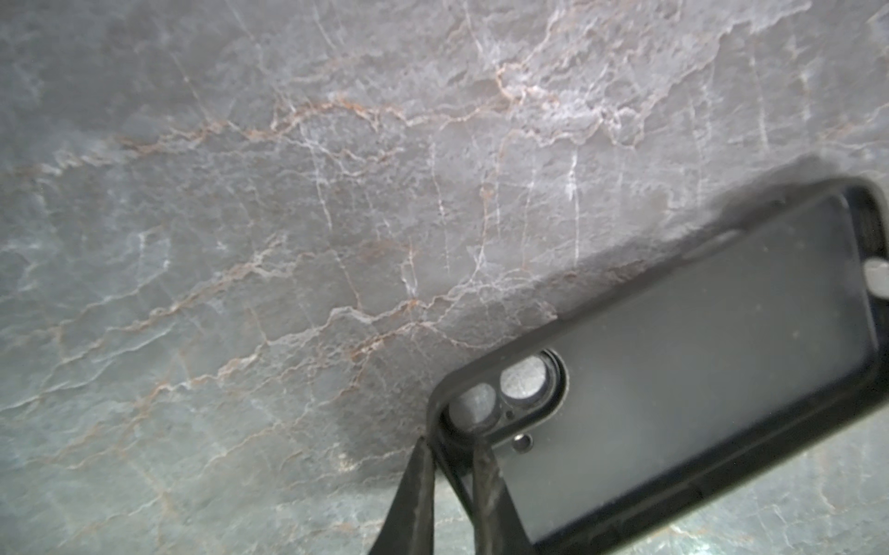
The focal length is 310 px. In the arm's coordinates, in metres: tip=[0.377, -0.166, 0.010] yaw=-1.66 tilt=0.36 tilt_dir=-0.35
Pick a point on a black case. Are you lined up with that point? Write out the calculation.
Black case: pixel (697, 375)
Going straight down, the gripper lands at: (450, 442)
Offset right in the image ~ 0.083 m
Offset up in the image ~ 0.017 m
Image right, in the arm's axes = (cos(yaw), sin(yaw)) = (cos(-1.66), sin(-1.66)) = (-0.089, -0.996)
Image up, in the arm's axes = (-sin(yaw), cos(yaw)) = (0.996, -0.089)
Move = offset right * image right + offset up * image up = 0.083 * (-0.089, -0.996) + 0.017 * (0.996, -0.089) = (0.010, -0.084) m
New position = tip + move = (0.377, -0.166) + (0.010, -0.084) = (0.387, -0.250) m
Length of the move = sqrt(0.010**2 + (-0.084)**2) = 0.085 m
Lined up (within 0.02 m)? 0.085 >= 0.02, so no
